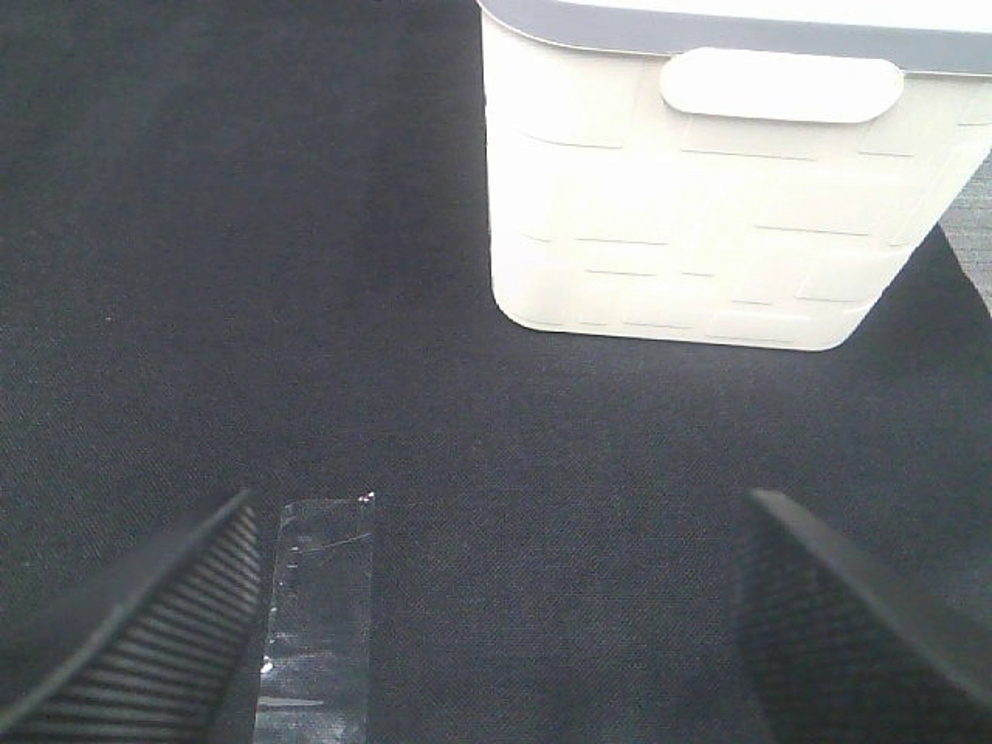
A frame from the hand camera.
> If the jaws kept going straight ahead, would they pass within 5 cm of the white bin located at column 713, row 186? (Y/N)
N
